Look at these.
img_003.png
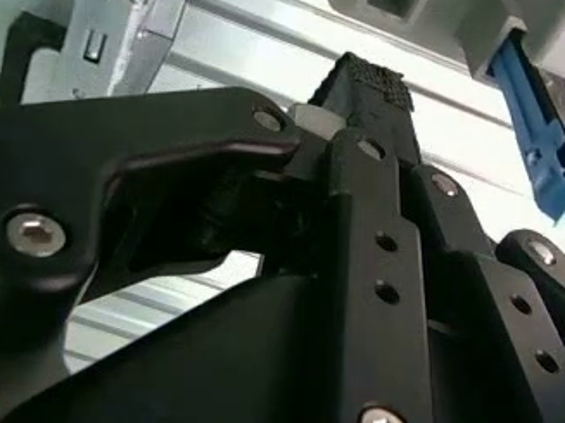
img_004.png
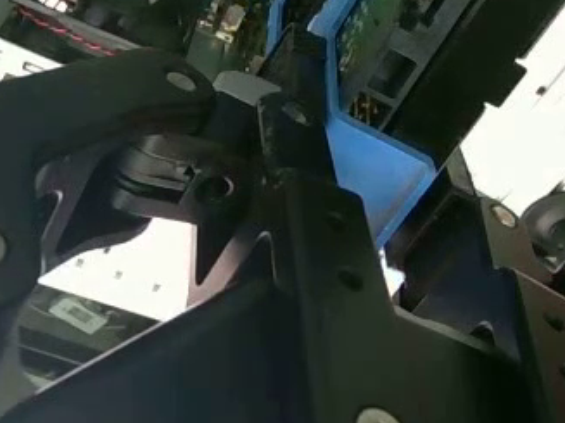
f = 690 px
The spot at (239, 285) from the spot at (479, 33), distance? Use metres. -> approximately 0.068 m
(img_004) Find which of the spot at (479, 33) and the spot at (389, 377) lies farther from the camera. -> the spot at (479, 33)
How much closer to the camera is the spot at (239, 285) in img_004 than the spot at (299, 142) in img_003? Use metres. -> 0.029 m
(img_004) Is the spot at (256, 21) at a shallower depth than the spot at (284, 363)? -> nope
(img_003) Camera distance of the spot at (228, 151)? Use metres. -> approximately 0.105 m
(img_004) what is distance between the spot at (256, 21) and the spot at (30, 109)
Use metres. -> approximately 0.399 m
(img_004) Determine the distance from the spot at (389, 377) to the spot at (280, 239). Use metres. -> approximately 0.023 m
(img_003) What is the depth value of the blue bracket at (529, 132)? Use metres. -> approximately 0.271 m
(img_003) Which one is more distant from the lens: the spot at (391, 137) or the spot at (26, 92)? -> the spot at (26, 92)
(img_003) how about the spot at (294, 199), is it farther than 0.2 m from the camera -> nope
